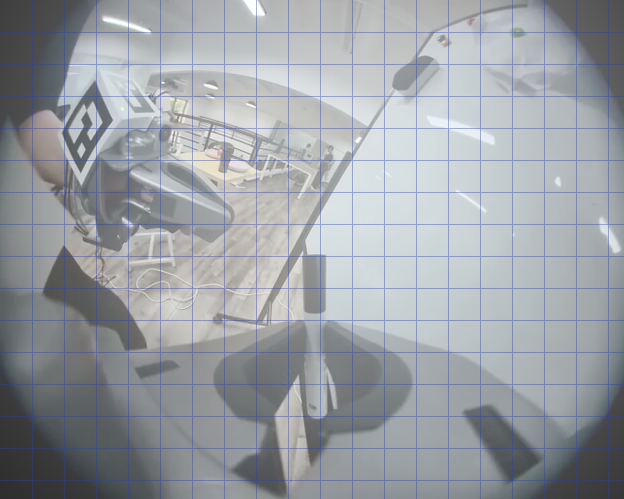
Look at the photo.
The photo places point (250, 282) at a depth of 1167 mm.
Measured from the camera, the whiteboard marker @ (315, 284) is 102 mm away.
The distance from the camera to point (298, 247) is 575 mm.
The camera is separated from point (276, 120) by 3074 mm.
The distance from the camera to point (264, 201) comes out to 2394 mm.
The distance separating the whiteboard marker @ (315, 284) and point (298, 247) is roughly 477 mm.
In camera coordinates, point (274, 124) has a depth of 3135 mm.
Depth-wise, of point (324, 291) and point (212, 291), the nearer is point (324, 291).
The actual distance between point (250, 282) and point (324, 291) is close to 1227 mm.
